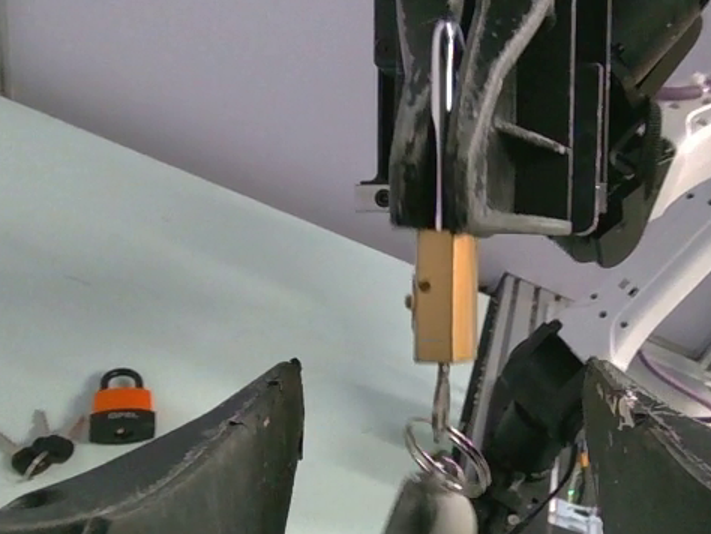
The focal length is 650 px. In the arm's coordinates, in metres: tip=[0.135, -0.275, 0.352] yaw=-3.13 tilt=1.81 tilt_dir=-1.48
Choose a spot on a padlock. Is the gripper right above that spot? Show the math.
Padlock: at (120, 420)
Going straight down, the gripper lands at: (443, 377)
Offset right in the image ≈ -0.151 m
Offset up in the image ≈ 0.227 m (as if seen from straight overhead; perspective puts the point's pixel below the landing spot)
Image right, in the arm's axes = (cos(yaw), sin(yaw)) = (cos(-3.13), sin(-3.13)) = (-1.000, -0.012)
Image up, in the arm's axes = (-sin(yaw), cos(yaw)) = (0.012, -1.000)
Move = offset right · image right + offset up · image up = -0.151 · (-1.000, -0.012) + 0.227 · (0.012, -1.000) = (0.154, -0.225) m
Target = tip + move = (0.135, -0.275) + (0.154, -0.225) = (0.289, -0.500) m
Distance to move = √(0.154² + (-0.225)²) = 0.273 m
Lined up (within 0.02 m)? 0.273 ≥ 0.02, so no
